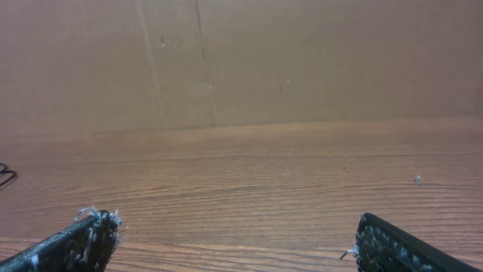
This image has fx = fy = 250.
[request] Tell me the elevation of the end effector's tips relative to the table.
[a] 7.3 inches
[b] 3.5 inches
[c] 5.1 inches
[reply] a
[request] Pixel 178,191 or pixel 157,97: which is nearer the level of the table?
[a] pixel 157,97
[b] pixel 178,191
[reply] b
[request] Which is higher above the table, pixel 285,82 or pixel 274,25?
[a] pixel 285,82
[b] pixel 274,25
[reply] b
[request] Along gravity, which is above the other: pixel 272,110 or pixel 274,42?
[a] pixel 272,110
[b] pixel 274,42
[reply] b
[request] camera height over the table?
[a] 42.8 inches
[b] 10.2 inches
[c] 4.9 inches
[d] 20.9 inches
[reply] b
